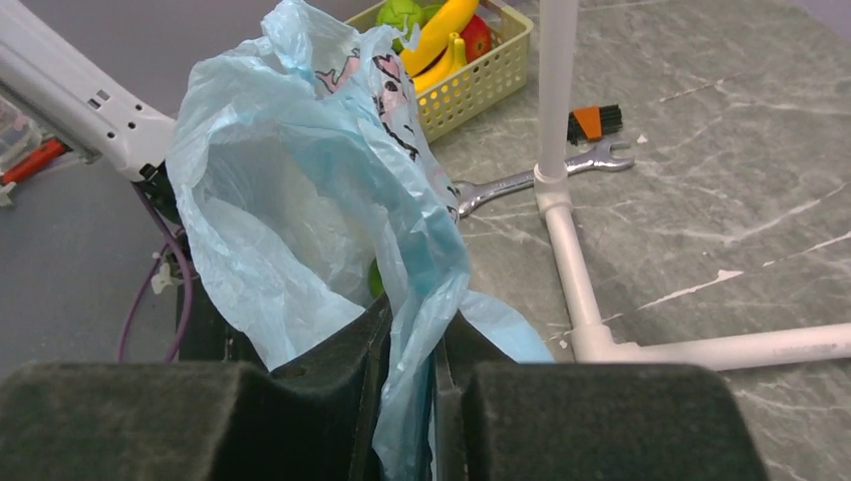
Q1. If the wrench at (x=595, y=159) were pushed a little toward the right edge of the frame, would it get farther from the centre?
A1. yes

Q2. As a diptych made by cutting this image in two, which panel shows the wrench at (x=595, y=159), left or right?
A2. right

